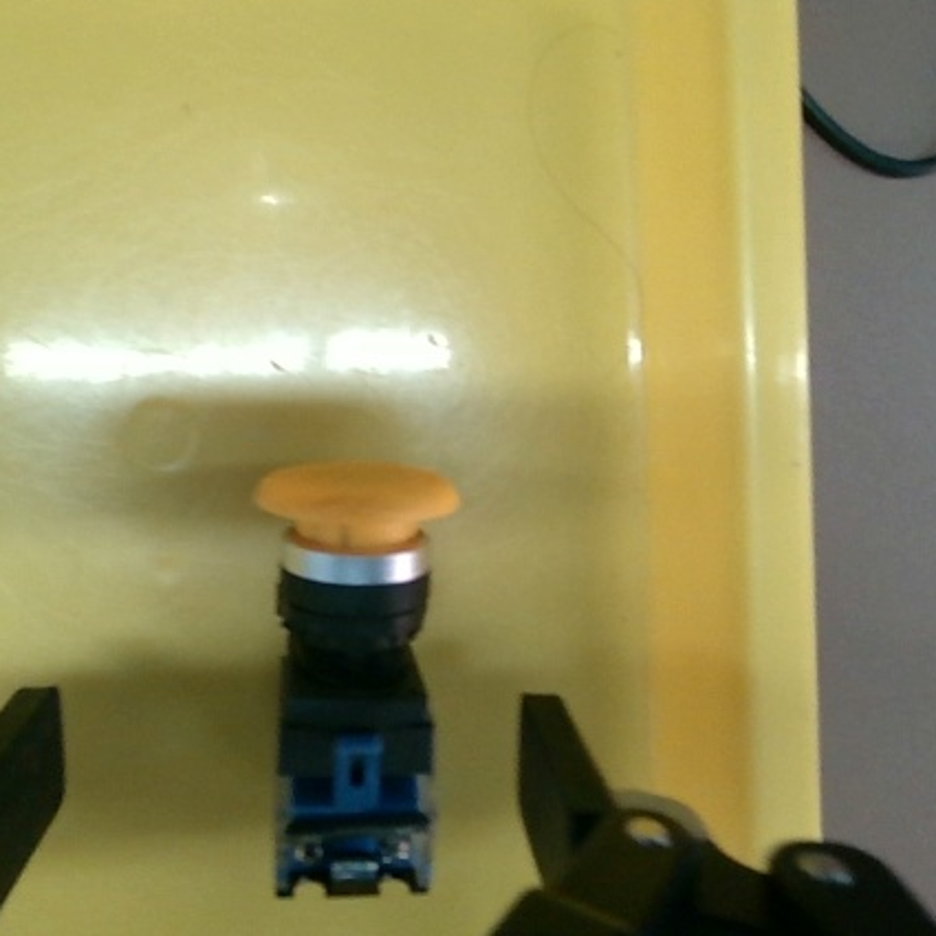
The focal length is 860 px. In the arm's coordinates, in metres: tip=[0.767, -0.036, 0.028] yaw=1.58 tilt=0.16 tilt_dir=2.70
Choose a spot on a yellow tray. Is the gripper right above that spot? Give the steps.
Yellow tray: pixel (75, 208)
Where the gripper would land: (297, 721)
Gap right in the image ≈ -0.047 m
Gap up in the image ≈ 0.105 m
Image right, in the arm's axes = (cos(yaw), sin(yaw)) = (cos(1.58), sin(1.58)) = (-0.009, 1.000)
Image up, in the arm's axes = (-sin(yaw), cos(yaw)) = (-1.000, -0.009)
Move = gap right · image right + gap up · image up = -0.047 · (-0.009, 1.000) + 0.105 · (-1.000, -0.009) = (-0.105, -0.048) m
Goal = tip + move = (0.767, -0.036) + (-0.105, -0.048) = (0.662, -0.084) m
Distance to move = √((-0.105)² + (-0.048)²) = 0.115 m
Lined up (within 0.02 m)? 0.115 ≥ 0.02, so no
